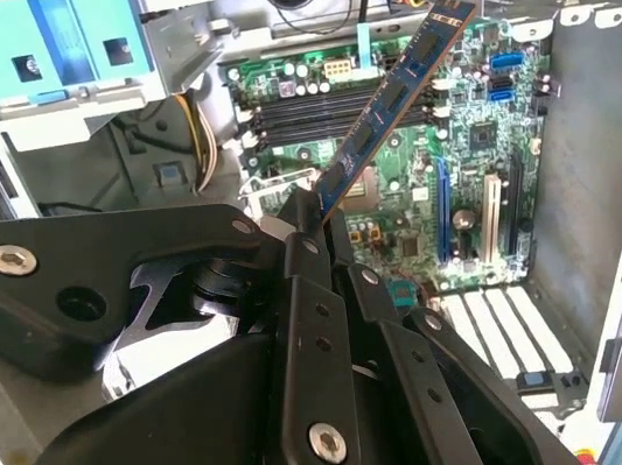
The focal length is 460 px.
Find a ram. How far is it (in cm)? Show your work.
Position in the image: (390, 99)
Opposite edges: (320, 203), (458, 3)
Size in the image = √((458 − 320)² + (203 − 3)²) = 243 px
Physical size ≈ 7.1 cm
Depth = focal length × physical size / size in the image = 460 × 7.1 / 243 = 13.4 cm
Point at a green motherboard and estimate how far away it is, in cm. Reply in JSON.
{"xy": [473, 127], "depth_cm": 37.0}
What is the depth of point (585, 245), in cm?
34.0
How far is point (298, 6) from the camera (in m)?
0.334
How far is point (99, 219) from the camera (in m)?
0.086
